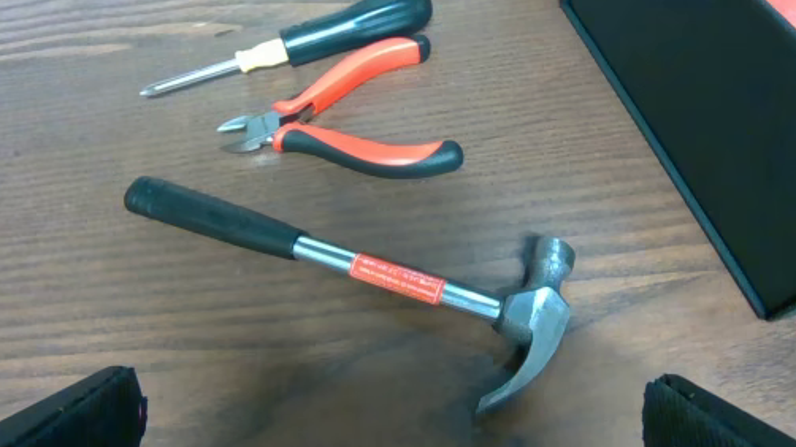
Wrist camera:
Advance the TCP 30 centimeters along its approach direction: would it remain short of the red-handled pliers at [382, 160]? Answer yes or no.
No

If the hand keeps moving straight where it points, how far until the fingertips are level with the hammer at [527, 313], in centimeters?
Around 7.0 centimeters

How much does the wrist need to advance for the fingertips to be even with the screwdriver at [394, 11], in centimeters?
Around 19.9 centimeters

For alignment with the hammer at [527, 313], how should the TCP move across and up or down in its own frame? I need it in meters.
Right: 0.045 meters / down: 0.033 meters

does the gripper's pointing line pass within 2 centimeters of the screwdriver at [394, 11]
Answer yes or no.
No

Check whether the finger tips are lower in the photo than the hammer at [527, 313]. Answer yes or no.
Yes

